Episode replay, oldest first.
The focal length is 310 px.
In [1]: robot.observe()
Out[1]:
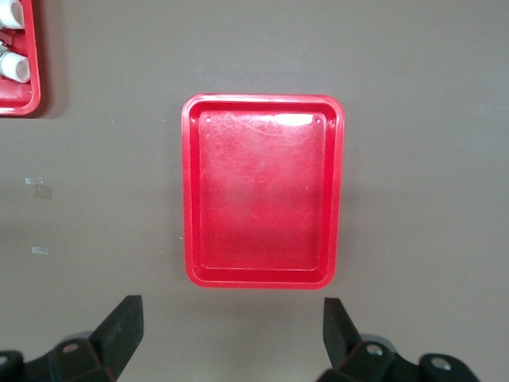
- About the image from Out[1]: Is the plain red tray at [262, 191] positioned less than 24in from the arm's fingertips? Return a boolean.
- True
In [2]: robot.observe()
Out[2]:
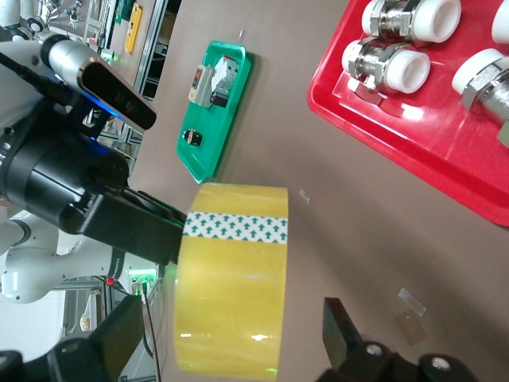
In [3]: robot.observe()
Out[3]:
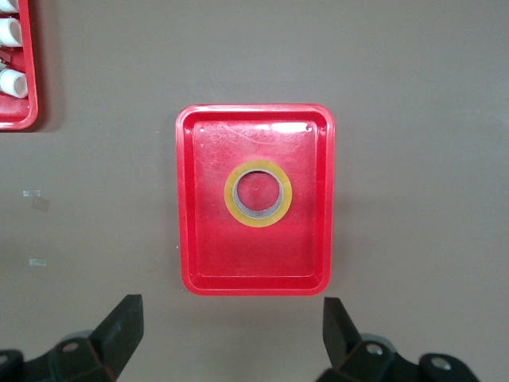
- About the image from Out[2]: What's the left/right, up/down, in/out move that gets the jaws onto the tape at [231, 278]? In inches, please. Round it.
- 0in left, 1in up, 1in back.
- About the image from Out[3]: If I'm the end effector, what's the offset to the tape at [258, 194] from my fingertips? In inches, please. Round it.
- 1in right, 0in up, 15in forward.
